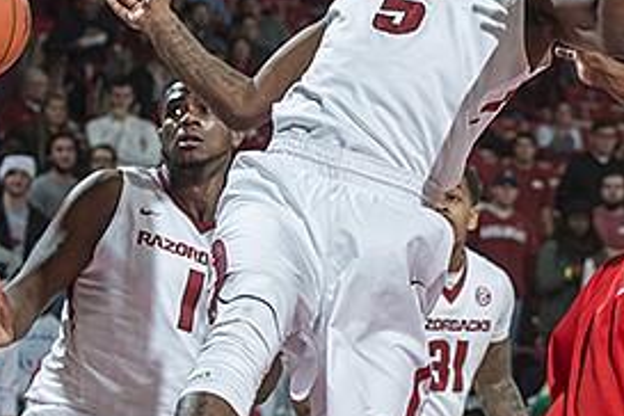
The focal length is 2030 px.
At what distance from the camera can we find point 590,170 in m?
15.3

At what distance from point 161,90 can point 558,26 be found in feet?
35.8

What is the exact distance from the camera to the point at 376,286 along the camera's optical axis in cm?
539

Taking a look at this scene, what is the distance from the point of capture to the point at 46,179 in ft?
45.1

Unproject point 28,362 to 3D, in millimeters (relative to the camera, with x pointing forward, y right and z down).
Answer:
(12464, -1721, 939)

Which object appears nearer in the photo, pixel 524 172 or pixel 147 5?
pixel 147 5

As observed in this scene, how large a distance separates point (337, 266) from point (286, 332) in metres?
0.24

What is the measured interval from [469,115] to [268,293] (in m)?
0.92

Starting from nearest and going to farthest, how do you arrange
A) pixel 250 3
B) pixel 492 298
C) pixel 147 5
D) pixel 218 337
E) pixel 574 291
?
pixel 218 337 → pixel 147 5 → pixel 492 298 → pixel 574 291 → pixel 250 3

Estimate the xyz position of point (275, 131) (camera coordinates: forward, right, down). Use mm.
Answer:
(5684, -102, -214)

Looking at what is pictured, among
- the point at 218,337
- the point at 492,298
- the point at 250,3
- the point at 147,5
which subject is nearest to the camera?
the point at 218,337

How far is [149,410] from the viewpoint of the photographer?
644 cm

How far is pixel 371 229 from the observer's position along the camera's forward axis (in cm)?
542

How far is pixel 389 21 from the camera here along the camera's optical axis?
5.70 meters

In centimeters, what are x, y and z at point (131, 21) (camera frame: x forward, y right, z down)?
(601, -53, -55)

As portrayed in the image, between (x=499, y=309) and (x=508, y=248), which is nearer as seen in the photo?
(x=499, y=309)

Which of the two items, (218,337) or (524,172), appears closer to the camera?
(218,337)

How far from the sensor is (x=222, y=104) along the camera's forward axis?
5885mm

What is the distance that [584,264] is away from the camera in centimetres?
1441

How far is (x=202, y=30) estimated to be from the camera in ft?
57.1

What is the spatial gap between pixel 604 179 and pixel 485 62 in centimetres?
968

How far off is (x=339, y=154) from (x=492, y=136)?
12283 millimetres

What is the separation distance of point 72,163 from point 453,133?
8.46m
